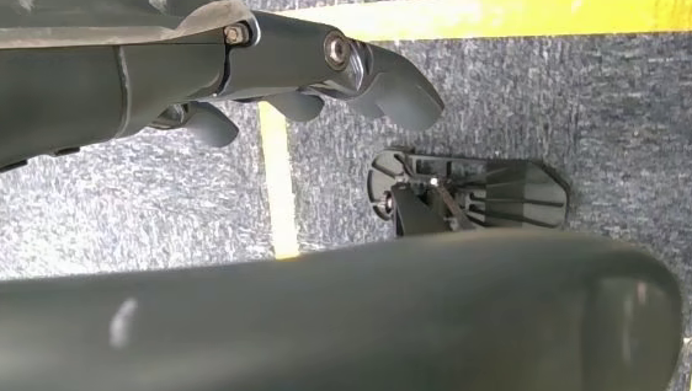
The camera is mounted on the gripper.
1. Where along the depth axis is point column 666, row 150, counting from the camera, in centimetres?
roughly 55.6 cm
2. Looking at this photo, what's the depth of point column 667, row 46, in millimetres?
roughly 540 mm
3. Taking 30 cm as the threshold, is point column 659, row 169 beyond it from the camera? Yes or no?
yes
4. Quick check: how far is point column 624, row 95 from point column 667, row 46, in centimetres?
roughly 5.5 cm
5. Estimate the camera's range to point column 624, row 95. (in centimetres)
roughly 56.6 cm
